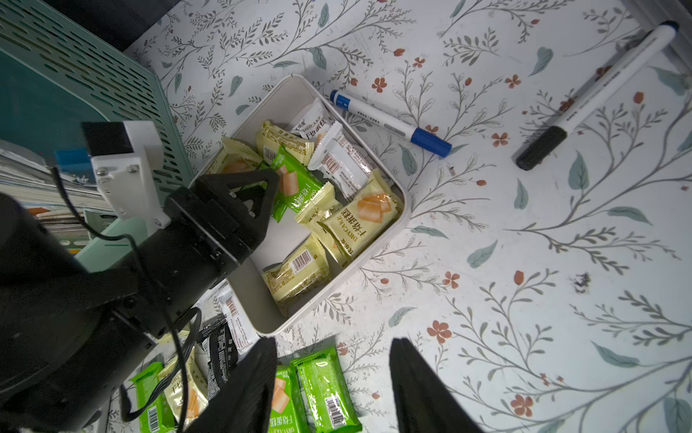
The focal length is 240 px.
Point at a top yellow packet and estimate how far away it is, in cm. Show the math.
Pixel: (356, 224)
Edge pixels: (336, 240), (390, 189)
Size in the image = √((390 - 336)² + (240 - 189)²) = 74 px
Real size ≈ 6.8 cm
Distance = focal length × real size / size in the image = 240 × 6.8 / 74 = 22.1 cm
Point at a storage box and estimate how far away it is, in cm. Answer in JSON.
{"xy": [294, 93], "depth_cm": 27.4}
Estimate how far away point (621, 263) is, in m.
0.194
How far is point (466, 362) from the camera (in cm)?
21.9
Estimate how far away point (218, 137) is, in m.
0.349
